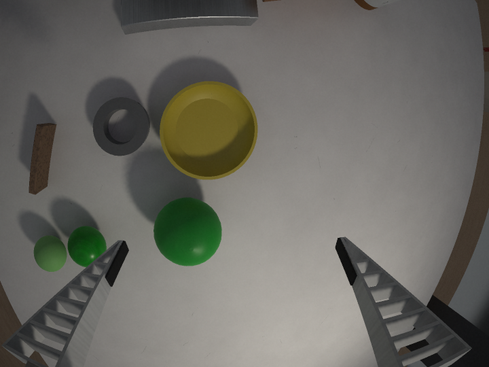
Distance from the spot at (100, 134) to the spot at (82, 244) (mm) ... 103 mm
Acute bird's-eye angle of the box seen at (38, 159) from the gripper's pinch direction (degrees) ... 69 degrees
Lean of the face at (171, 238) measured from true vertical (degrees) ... 55 degrees
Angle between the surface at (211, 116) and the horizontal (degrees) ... 0 degrees
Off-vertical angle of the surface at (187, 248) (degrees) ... 82 degrees
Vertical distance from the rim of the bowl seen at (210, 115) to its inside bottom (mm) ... 18 mm
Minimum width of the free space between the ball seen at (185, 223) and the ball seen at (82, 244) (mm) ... 56 mm
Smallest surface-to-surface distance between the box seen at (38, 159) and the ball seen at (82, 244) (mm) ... 53 mm
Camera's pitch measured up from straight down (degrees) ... 24 degrees
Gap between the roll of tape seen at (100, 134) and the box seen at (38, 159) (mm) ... 47 mm
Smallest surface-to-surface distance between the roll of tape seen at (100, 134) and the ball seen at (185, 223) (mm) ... 57 mm
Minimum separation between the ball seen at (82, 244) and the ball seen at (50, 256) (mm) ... 10 mm
